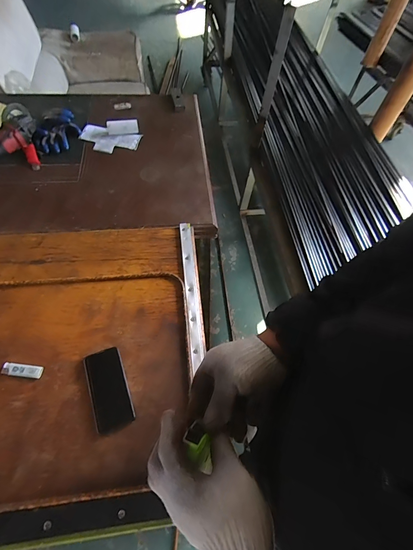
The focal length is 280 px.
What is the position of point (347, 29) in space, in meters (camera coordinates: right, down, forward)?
(1.043, -1.820, 2.092)

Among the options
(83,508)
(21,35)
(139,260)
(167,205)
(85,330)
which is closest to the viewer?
(83,508)

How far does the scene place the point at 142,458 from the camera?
520 millimetres

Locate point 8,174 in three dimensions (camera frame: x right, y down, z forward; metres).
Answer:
(-0.615, -0.313, 0.877)

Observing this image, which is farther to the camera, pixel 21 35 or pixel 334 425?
pixel 21 35

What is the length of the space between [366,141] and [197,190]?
3.175ft

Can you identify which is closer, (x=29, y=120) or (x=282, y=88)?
(x=29, y=120)

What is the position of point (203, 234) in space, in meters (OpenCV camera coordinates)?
(-0.009, -0.122, 0.843)

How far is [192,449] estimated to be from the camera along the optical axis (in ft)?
1.08

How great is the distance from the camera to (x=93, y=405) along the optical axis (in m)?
0.57

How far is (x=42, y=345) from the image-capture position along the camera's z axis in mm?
622

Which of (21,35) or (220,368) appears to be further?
(21,35)

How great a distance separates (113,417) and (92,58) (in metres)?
2.26

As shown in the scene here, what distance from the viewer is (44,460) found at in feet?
1.69

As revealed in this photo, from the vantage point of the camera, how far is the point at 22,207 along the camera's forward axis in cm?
80.8

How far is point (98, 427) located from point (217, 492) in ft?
1.16

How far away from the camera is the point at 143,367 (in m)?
0.61

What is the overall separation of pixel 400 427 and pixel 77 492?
20.38 inches

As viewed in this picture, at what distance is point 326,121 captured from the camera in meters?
1.44

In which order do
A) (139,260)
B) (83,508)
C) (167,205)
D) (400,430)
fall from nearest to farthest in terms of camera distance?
(400,430) < (83,508) < (139,260) < (167,205)

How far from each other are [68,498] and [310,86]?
6.707 ft

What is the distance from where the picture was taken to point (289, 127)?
1.43 metres

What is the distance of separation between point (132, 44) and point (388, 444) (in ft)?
7.98
